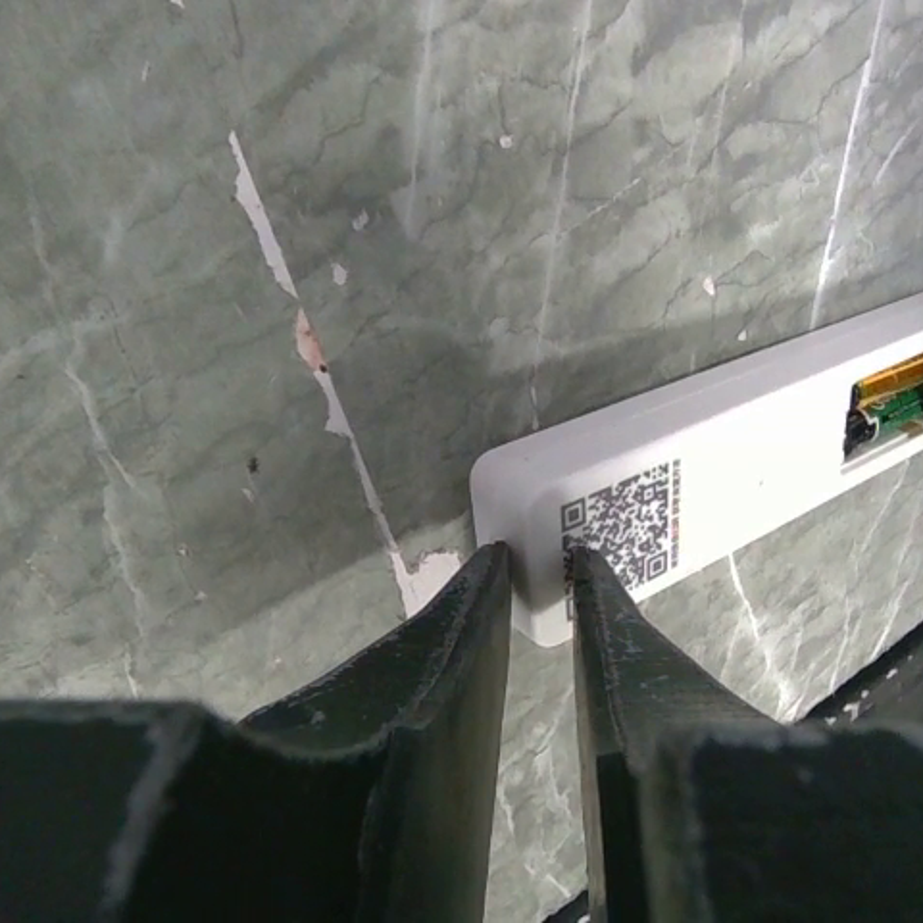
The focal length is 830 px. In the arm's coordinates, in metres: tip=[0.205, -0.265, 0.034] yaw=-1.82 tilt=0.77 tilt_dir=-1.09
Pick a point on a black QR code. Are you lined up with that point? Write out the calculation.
Black QR code: pixel (622, 520)
Going straight down, the gripper lands at: (476, 515)
Error right in the image ≈ 0.016 m
Error up in the image ≈ 0.005 m
Image right, in the arm's axes = (cos(yaw), sin(yaw)) = (cos(-1.82), sin(-1.82)) = (-0.247, -0.969)
Image up, in the arm's axes = (-sin(yaw), cos(yaw)) = (0.969, -0.247)
Move = error right * image right + error up * image up = 0.016 * (-0.247, -0.969) + 0.005 * (0.969, -0.247) = (0.001, -0.017) m
Target = tip + move = (0.205, -0.265) + (0.001, -0.017) = (0.206, -0.282) m
Length of the move = sqrt(0.001^2 + (-0.017)^2) = 0.017 m
Lined up (within 0.02 m)? 0.017 < 0.02, so yes
